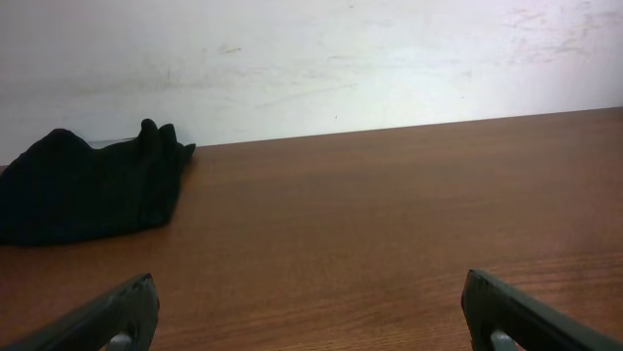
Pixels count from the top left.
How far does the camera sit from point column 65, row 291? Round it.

around 33 cm

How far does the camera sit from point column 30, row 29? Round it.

around 49 cm

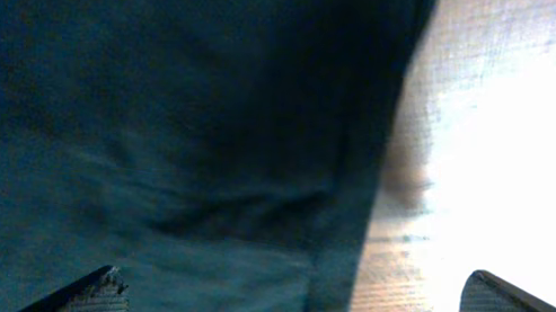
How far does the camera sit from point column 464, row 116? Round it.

around 10 cm

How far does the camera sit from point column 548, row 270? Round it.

around 11 cm

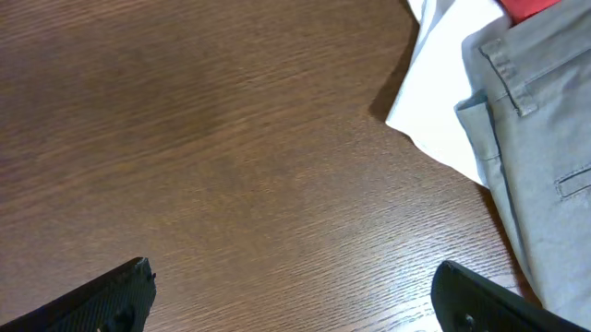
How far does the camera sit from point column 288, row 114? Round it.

around 20 cm

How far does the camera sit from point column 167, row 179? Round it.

around 20 cm

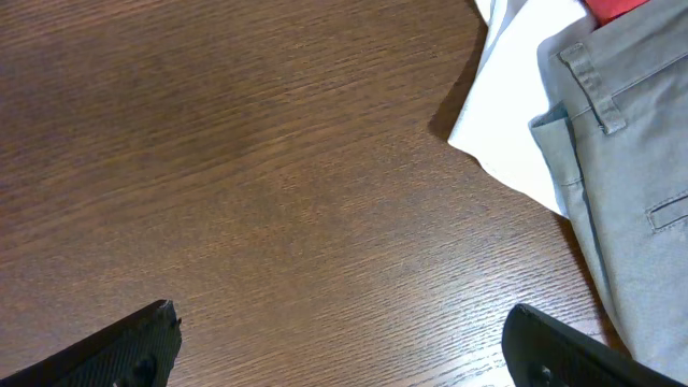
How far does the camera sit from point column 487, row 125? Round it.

around 19 cm

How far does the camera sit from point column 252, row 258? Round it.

around 20 cm

